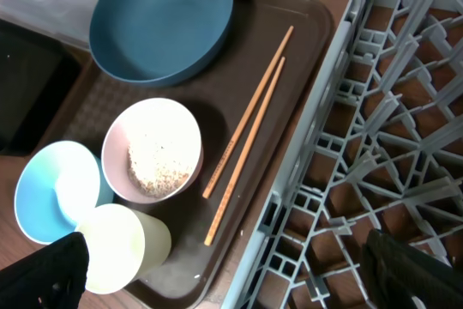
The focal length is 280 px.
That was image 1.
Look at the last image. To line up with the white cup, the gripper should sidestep left.
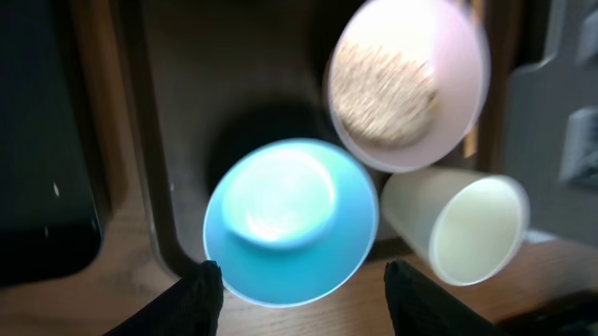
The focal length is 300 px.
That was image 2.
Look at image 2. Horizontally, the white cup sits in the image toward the right.
